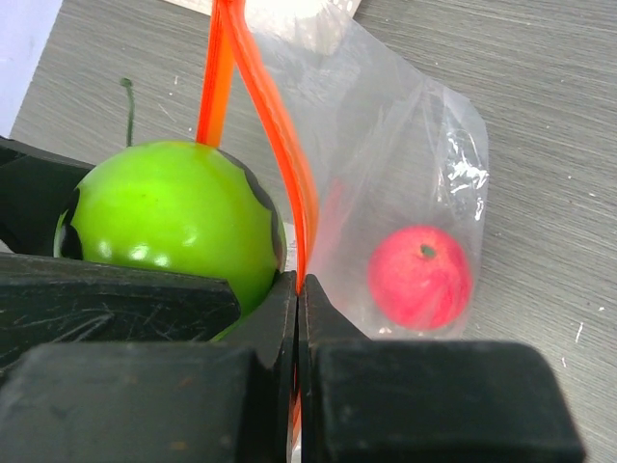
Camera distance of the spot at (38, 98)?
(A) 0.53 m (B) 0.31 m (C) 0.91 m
A

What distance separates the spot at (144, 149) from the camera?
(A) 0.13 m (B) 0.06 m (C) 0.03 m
A

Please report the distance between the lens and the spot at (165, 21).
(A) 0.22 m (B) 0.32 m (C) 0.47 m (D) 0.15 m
C

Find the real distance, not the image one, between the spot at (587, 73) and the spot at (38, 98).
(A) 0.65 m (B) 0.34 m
A

